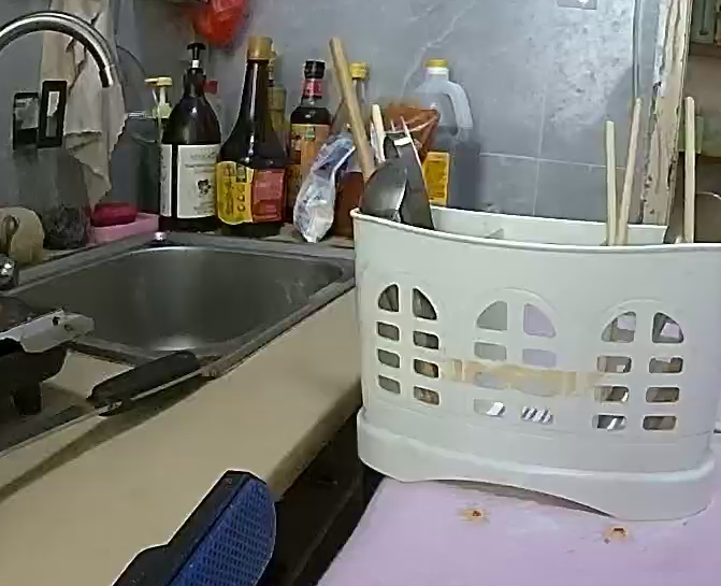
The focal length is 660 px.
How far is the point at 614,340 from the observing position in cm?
25.5

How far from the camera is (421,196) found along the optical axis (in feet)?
1.061

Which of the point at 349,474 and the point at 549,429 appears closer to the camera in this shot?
the point at 549,429

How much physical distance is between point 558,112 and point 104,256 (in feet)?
2.135

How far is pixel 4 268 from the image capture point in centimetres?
55.0

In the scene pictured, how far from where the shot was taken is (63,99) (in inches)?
28.95

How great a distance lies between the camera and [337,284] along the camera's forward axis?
0.644 m

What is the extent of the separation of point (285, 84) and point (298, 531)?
87.0cm

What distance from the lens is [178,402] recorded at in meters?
0.378

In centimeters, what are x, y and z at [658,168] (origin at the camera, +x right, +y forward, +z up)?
(42.7, 88.0, 18.5)

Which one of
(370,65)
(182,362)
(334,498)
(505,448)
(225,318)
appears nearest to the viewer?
(505,448)

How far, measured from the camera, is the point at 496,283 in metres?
0.271

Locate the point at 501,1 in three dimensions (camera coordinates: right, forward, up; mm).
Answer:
(189, 894, 431)

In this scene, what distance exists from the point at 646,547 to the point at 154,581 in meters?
0.229

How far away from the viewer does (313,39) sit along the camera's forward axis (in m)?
1.006

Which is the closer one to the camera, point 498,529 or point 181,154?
point 498,529

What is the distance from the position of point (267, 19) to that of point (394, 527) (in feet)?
3.116

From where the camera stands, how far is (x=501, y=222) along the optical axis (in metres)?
0.337

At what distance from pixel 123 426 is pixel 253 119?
0.597 meters

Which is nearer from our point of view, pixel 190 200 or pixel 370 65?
pixel 190 200

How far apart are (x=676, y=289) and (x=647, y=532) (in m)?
0.109

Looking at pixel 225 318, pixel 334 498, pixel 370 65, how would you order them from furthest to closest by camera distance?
1. pixel 370 65
2. pixel 225 318
3. pixel 334 498

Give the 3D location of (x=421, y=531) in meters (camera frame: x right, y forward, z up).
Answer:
(0.022, 0.268, -0.101)
